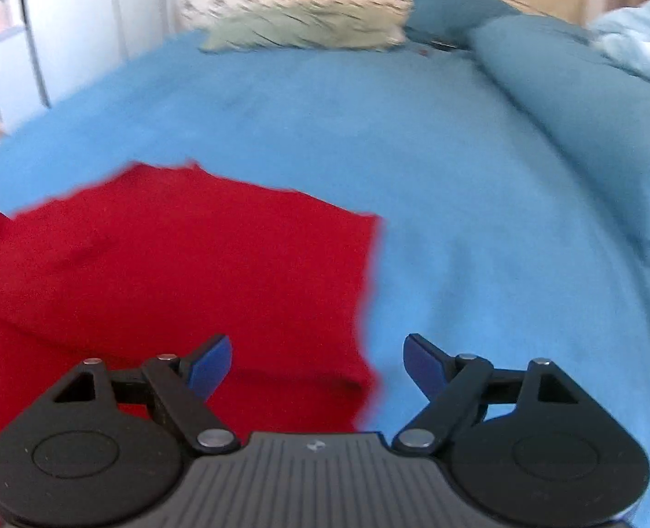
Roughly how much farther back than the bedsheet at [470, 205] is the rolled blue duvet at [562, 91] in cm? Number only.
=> 9
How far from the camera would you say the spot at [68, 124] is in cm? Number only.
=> 48
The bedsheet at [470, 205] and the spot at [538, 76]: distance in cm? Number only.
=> 40
